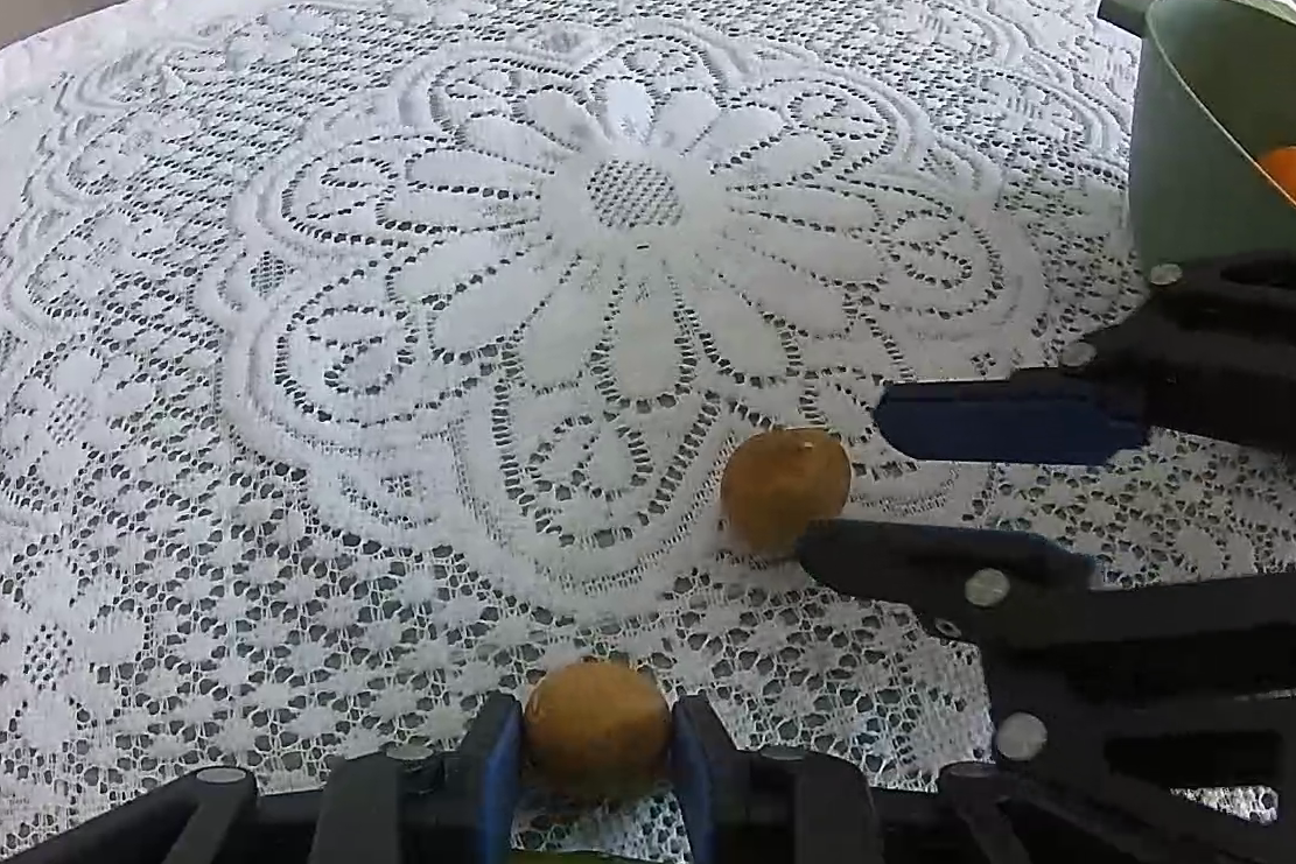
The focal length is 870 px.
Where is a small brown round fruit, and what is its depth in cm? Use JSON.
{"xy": [790, 477], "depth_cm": 17.6}
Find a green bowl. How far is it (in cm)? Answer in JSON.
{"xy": [1238, 83], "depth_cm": 22.8}
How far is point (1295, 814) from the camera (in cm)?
7.3
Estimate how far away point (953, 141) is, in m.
0.277
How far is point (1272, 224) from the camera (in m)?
0.151
